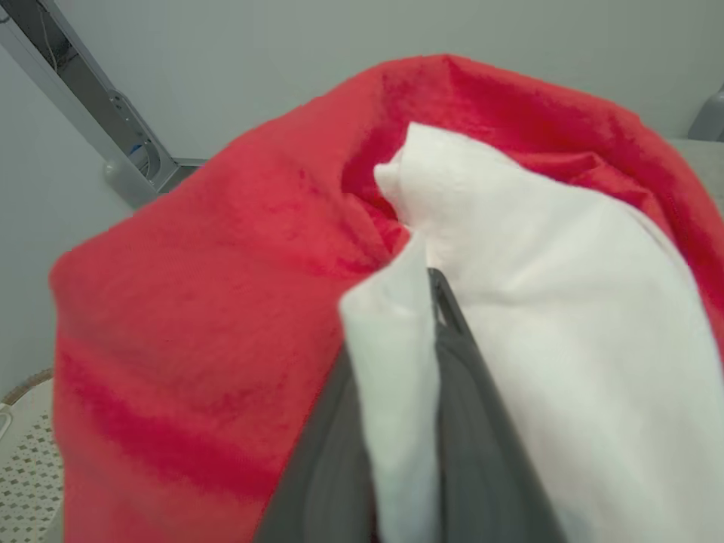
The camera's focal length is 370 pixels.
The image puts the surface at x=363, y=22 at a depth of forty-eight centimetres.
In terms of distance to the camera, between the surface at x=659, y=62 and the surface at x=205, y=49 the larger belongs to the surface at x=205, y=49.
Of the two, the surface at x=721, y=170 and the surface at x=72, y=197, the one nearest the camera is the surface at x=721, y=170.
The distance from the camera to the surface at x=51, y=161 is forty-four centimetres.
